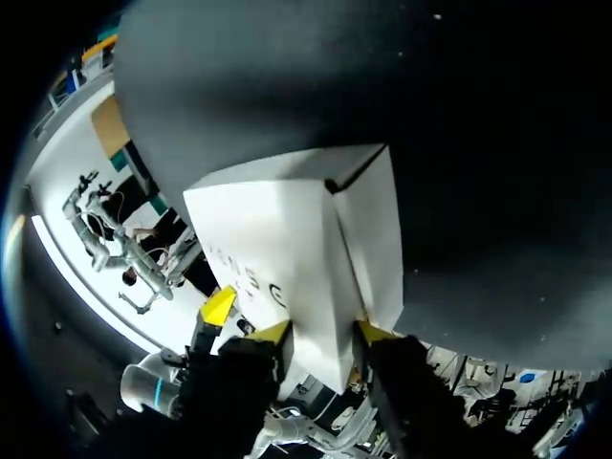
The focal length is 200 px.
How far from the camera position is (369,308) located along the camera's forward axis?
103 mm

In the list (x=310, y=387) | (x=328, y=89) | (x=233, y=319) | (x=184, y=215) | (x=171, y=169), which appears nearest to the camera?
(x=328, y=89)

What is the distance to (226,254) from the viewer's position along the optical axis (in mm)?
144

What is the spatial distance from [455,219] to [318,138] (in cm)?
7.6

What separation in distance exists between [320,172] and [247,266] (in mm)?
86

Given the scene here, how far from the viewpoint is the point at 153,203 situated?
186.8 centimetres

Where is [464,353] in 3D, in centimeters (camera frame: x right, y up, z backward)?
(16.6, -12.4, -16.1)

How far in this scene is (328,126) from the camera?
0.266 feet

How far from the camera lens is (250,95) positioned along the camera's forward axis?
3.38 inches

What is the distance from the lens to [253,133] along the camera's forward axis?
109 millimetres

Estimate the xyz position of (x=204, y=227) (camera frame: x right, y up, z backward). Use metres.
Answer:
(-0.105, 0.016, -0.160)

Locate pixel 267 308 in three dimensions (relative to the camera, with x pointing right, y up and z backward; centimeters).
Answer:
(-3.8, -4.5, -13.5)

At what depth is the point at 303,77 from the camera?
6.6 cm

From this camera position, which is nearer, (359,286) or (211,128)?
(359,286)

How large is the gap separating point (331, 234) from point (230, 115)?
0.368 ft

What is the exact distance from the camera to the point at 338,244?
7.4cm

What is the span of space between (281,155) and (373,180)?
63 millimetres

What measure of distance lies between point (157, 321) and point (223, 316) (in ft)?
10.76

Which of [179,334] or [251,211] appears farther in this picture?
[179,334]

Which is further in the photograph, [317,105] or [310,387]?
[310,387]

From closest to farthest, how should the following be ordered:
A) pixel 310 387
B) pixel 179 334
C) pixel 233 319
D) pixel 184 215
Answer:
pixel 184 215 → pixel 179 334 → pixel 233 319 → pixel 310 387

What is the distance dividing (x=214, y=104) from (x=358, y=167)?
4.91 inches

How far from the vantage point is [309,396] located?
4.18 meters
